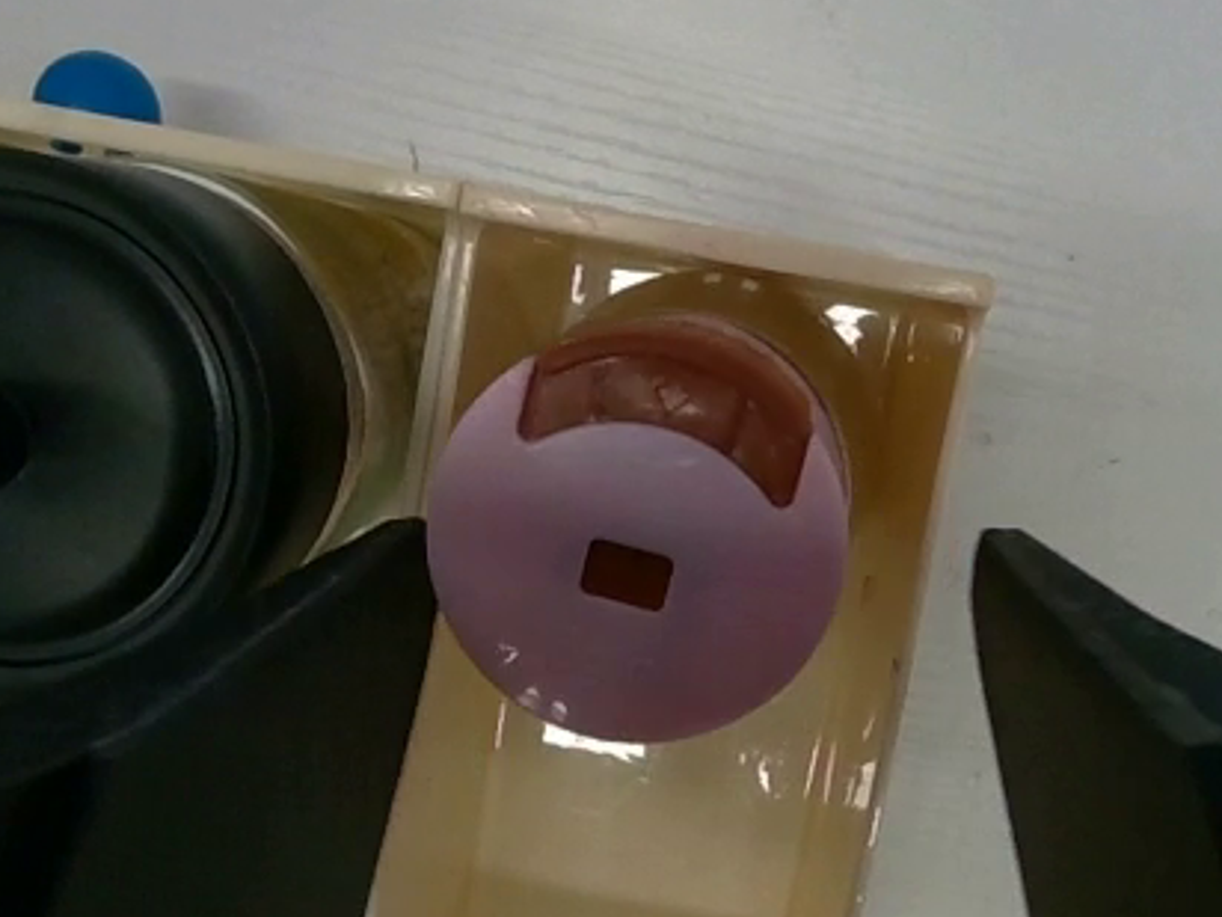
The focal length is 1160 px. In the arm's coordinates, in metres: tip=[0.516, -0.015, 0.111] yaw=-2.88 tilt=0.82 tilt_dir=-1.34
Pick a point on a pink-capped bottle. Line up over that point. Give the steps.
Pink-capped bottle: pixel (645, 547)
Spot straight below the gripper: (703, 549)
Offset right in the picture ≈ -0.006 m
Offset up in the picture ≈ 0.005 m
Picture right, in the arm's axes = (cos(yaw), sin(yaw)) = (cos(-2.88), sin(-2.88)) = (-0.966, -0.259)
Picture up, in the arm's axes = (-sin(yaw), cos(yaw)) = (0.259, -0.966)
Move = offset right × picture right + offset up × picture up = -0.006 × (-0.966, -0.259) + 0.005 × (0.259, -0.966) = (0.007, -0.003) m
Goal = tip + move = (0.516, -0.015) + (0.007, -0.003) = (0.523, -0.018) m
Distance to move = √(0.007² + (-0.003)²) = 0.008 m
Lined up before moving (within 0.02 m)? 0.008 < 0.02, so yes
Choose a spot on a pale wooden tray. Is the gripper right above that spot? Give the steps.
Pale wooden tray: pixel (917, 482)
Spot straight below the gripper: (703, 549)
Offset right in the picture ≈ 0.030 m
Offset up in the picture ≈ 0.005 m
Picture right, in the arm's axes = (cos(yaw), sin(yaw)) = (cos(-2.88), sin(-2.88)) = (-0.966, -0.259)
Picture up, in the arm's axes = (-sin(yaw), cos(yaw)) = (0.259, -0.966)
Move = offset right × picture right + offset up × picture up = 0.030 × (-0.966, -0.259) + 0.005 × (0.259, -0.966) = (-0.028, -0.013) m
Goal = tip + move = (0.516, -0.015) + (-0.028, -0.013) = (0.488, -0.028) m
Distance to move = √((-0.028)² + (-0.013)²) = 0.031 m
Lined up (within 0.02 m)? 0.031 ≥ 0.02, so no
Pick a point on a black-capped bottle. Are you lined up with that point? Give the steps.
Black-capped bottle: pixel (34, 413)
Spot straight below the gripper: (703, 549)
Offset right in the picture ≈ -0.070 m
Offset up in the picture ≈ 0.019 m
Picture right, in the arm's axes = (cos(yaw), sin(yaw)) = (cos(-2.88), sin(-2.88)) = (-0.966, -0.259)
Picture up, in the arm's axes = (-sin(yaw), cos(yaw)) = (0.259, -0.966)
Move = offset right × picture right + offset up × picture up = -0.070 × (-0.966, -0.259) + 0.019 × (0.259, -0.966) = (0.073, 0.000) m
Goal = tip + move = (0.516, -0.015) + (0.073, 0.000) = (0.589, -0.015) m
Distance to move = √(0.073² + 0.000²) = 0.073 m
Lined up (within 0.02 m)? 0.073 ≥ 0.02, so no
